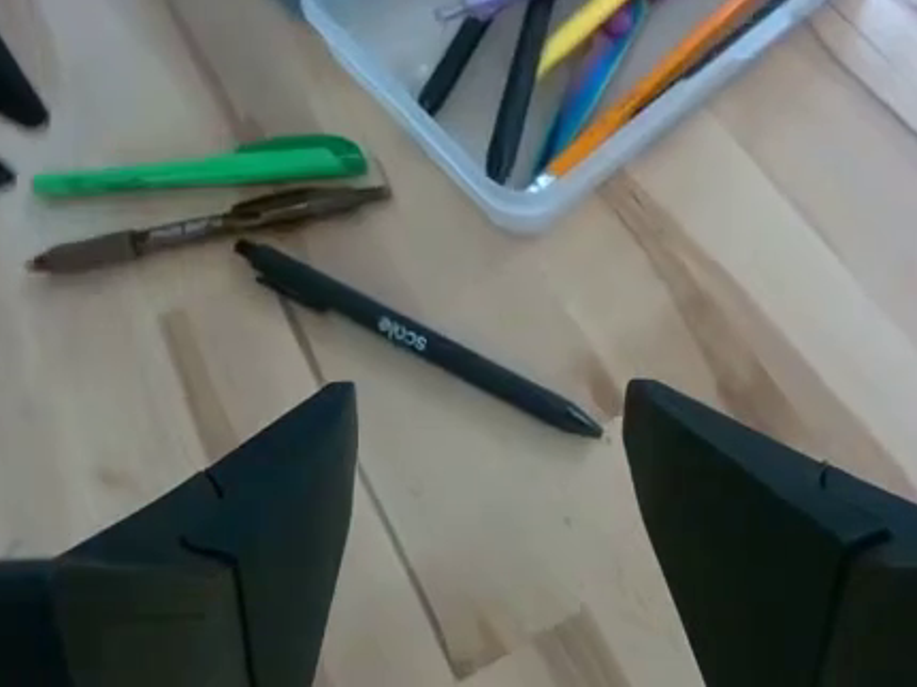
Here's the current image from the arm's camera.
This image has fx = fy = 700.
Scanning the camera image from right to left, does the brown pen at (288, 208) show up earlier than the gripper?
no

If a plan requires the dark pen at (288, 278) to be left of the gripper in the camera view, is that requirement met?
yes

